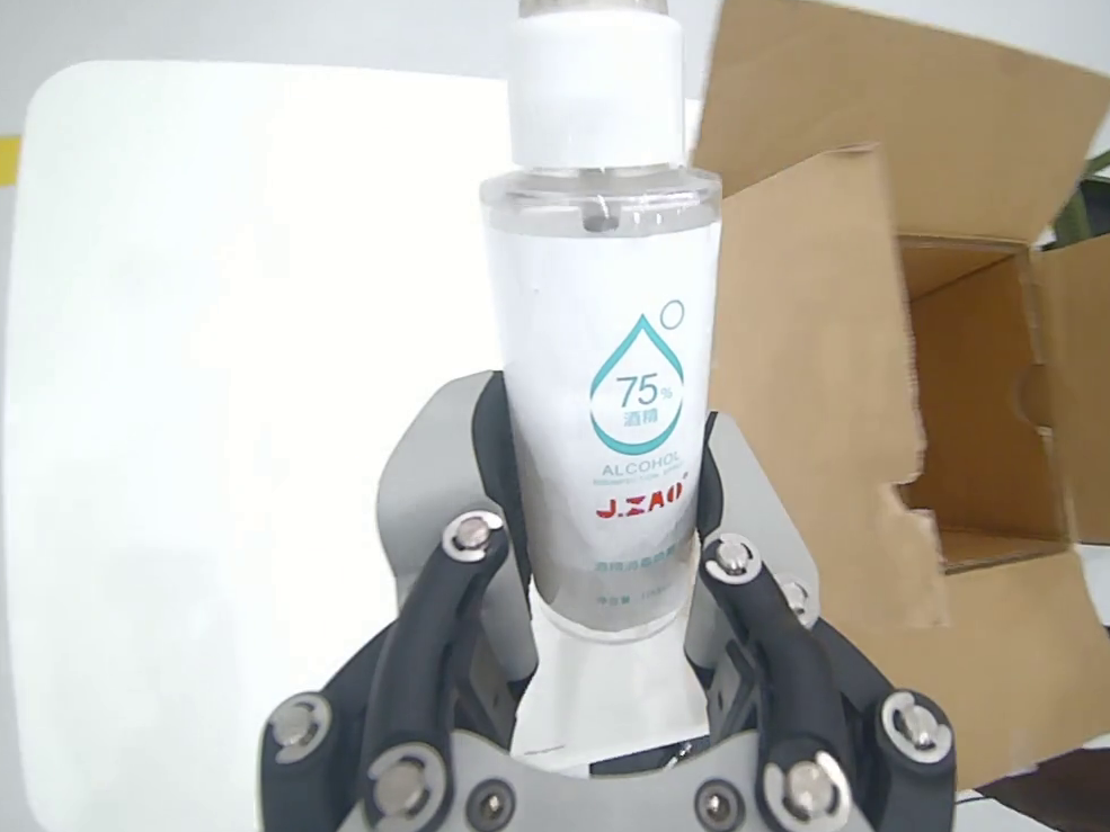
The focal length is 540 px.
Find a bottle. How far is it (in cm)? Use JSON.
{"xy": [604, 234], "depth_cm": 8.0}
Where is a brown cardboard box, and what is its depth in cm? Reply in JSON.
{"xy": [950, 403], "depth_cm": 45.6}
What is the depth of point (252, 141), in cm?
41.9
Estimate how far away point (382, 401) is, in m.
0.424
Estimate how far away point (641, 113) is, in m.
0.078
